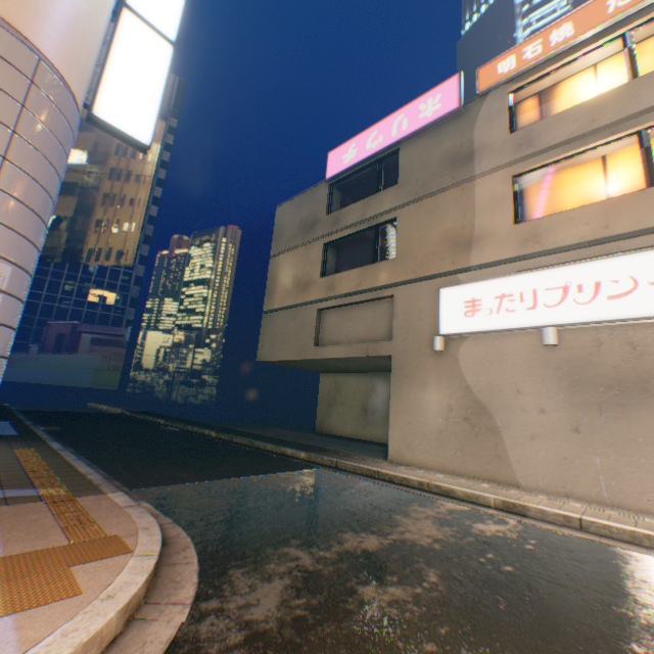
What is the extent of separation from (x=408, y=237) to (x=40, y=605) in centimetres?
1150

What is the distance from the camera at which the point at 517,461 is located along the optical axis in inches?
306

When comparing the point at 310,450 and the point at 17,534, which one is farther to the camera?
the point at 310,450

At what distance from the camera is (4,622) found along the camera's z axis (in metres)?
2.08

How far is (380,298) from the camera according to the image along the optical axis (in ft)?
38.9

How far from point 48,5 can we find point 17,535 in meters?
5.19

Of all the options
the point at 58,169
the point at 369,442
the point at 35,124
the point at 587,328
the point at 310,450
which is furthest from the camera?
the point at 369,442

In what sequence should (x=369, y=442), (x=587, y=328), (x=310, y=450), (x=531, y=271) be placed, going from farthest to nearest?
(x=369, y=442) → (x=310, y=450) → (x=531, y=271) → (x=587, y=328)

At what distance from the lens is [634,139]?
26.1ft

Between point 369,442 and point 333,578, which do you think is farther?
point 369,442

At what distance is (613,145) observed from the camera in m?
8.18

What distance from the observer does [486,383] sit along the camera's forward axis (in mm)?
8617

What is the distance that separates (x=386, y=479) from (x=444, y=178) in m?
9.54

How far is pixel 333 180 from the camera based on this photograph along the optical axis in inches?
585

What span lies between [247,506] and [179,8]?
1315 cm

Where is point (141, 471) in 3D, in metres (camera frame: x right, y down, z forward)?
(-3.99, 3.11, 7.03)

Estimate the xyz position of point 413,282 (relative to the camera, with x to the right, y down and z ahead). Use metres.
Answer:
(2.87, -1.48, 10.85)

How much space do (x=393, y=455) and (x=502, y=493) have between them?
3480mm

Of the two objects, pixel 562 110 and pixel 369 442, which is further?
pixel 369 442

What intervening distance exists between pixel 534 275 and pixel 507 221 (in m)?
1.96

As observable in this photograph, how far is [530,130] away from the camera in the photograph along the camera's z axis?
933 cm

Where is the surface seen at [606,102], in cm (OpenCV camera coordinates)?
(700, -562, 820)

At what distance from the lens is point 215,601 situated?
111 inches
